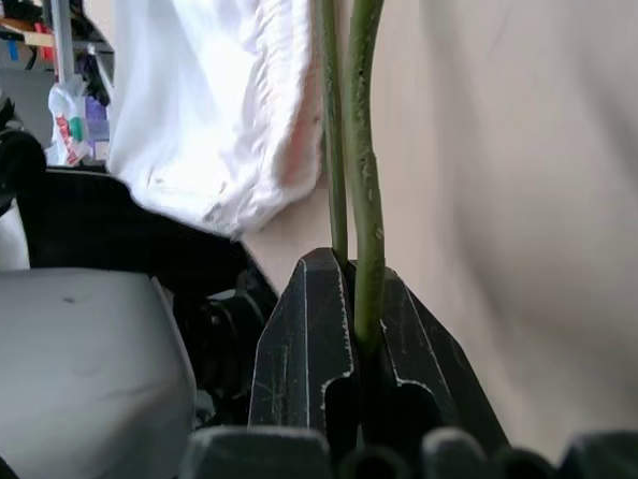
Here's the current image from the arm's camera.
How much distance separates the camera from the surface at (225,56), in mm? Leave out the unit. 193
How much distance separates the camera from the surface at (192,382), in mm? Leave out the unit. 290
How much distance separates the camera from the surface at (11,478), in mm? Leave out the unit. 217
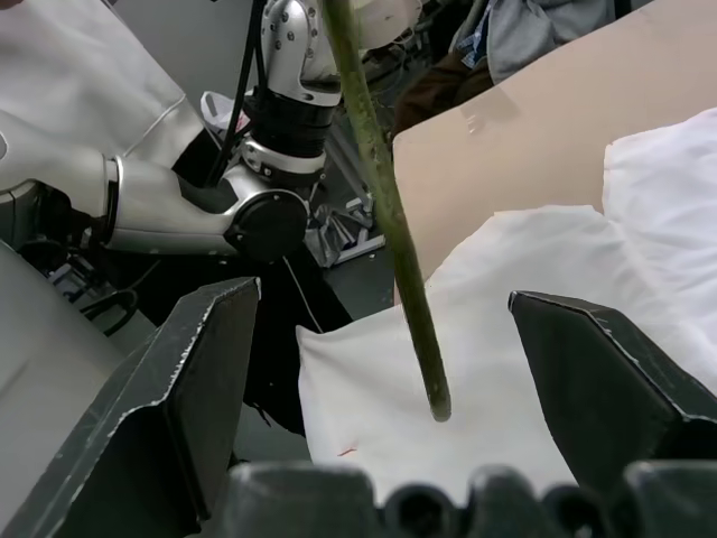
How much distance separates the camera from the surface at (700,336), in mm? Leave out the unit. 216
How much distance separates the camera from the surface at (537,317), in mm? Leave out the unit. 93
How much distance separates the camera from the surface at (196,303), in mm? Leave out the unit. 75
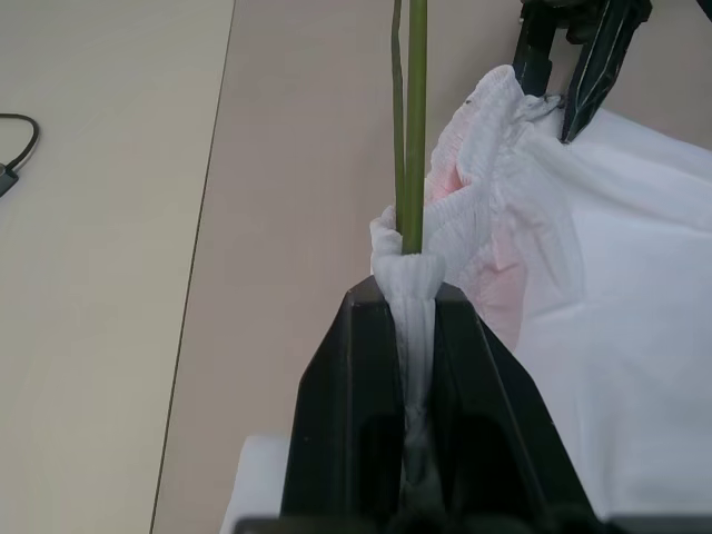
How much distance separates the camera from the surface at (302,140), in mm? Leave out the unit. 319
How much distance separates the camera from the surface at (180,396), in mm? Leave out the unit. 242
How much distance separates the camera from the surface at (628,468), in mm? Leave out the unit. 180
